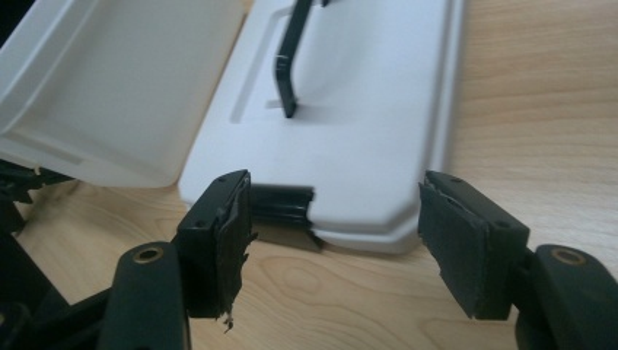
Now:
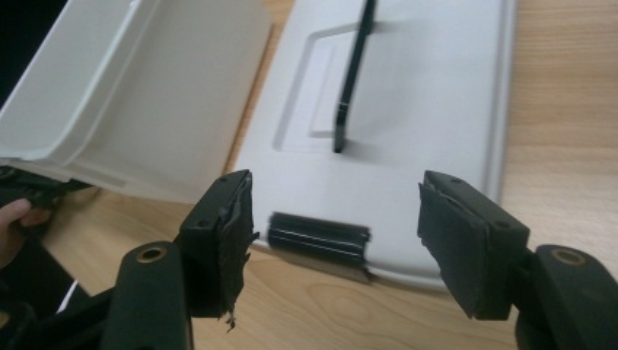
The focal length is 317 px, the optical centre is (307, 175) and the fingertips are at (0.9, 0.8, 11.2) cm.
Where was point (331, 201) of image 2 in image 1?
[279, 166]
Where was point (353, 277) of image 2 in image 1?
[303, 246]
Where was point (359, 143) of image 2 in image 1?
[308, 106]
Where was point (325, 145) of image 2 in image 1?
[279, 113]
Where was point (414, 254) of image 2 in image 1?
[361, 210]
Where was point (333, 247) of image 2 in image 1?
[277, 211]
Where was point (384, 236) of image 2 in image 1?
[327, 195]
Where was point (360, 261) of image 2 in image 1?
[304, 223]
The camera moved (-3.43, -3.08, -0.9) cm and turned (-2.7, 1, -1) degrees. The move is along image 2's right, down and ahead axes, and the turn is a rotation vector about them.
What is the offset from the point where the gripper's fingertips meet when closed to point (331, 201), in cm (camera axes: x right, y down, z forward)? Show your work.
Match in image 1: (279, 166)
Lens distortion: small
Corrected for the turn = (279, 166) rotated by (2.7, -1, 1) degrees = (274, 150)
Shift in x = 274 − 331 = -57 px
Pixels from centre = 274 − 307 = -33 px
Depth = (focal length × move right − pixels from centre × move ahead) / shift = (317 × (-3.43) − (-33) × (-0.9)) / (-57) = (-1087.31 − 29.7) / (-57) = -1117.01 / (-57) = 19.6 cm
Right of the camera = (x − centre x) × depth / focal length = (331 − 307) × 19.6 / 317 = 1.5 cm
Down from the camera = (y − centre y) × depth / focal length = (201 − 175) × 19.6 / 317 = 1.6 cm
Offset = (right, down, depth) − fingertips = (1.5, 1.6, 19.6) − (0.9, 0.8, 11.2) = (0.6, 0.8, 8.4) cm
Is that point where the fingertips would close? no
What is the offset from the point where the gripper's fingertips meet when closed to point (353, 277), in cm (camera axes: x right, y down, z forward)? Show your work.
Match in image 1: (303, 246)
Lens distortion: small
Corrected for the turn = (303, 246) rotated by (2.7, -1, 1) degrees = (296, 230)
Shift in x = 296 − 353 = -57 px
Pixels from centre = 296 − 307 = -11 px
Depth = (focal length × move right − pixels from centre × move ahead) / shift = (317 × (-3.43) − (-11) × (-0.9)) / (-57) = (-1087.31 − 9.9) / (-57) = -1097.21 / (-57) = 19.2 cm
Right of the camera = (x − centre x) × depth / focal length = (353 − 307) × 19.2 / 317 = 2.8 cm
Down from the camera = (y − centre y) × depth / focal length = (277 − 175) × 19.2 / 317 = 6.2 cm
Offset = (right, down, depth) − fingertips = (2.8, 6.2, 19.2) − (0.9, 0.8, 11.2) = (1.9, 5.4, 8.0) cm
Is that point where the fingertips would close? no
